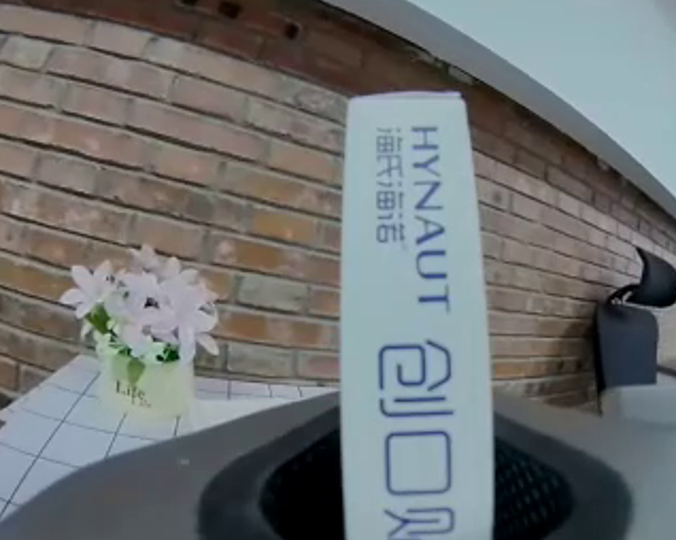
Of the pair the surface at column 213, row 160 and the bandage box at column 409, row 324, the one farther out is the surface at column 213, row 160.
Of the pair the surface at column 609, row 356 and the surface at column 562, row 56, the one farther out is the surface at column 609, row 356.
Of the pair the surface at column 583, row 232 and the surface at column 149, row 213, the one farther out is the surface at column 583, row 232.
Of the pair the surface at column 634, row 319 and the surface at column 262, row 273, the one farther out is the surface at column 634, row 319.
